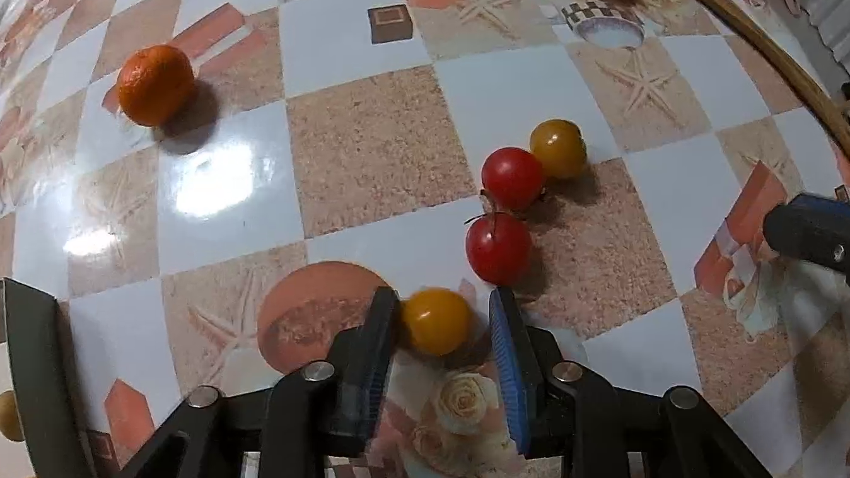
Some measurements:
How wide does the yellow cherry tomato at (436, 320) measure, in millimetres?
~20 mm.
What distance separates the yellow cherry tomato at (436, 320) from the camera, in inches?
~4.3 in.
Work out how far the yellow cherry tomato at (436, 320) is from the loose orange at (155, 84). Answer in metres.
~0.146 m.
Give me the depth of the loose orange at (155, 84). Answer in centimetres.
~12.5 cm.
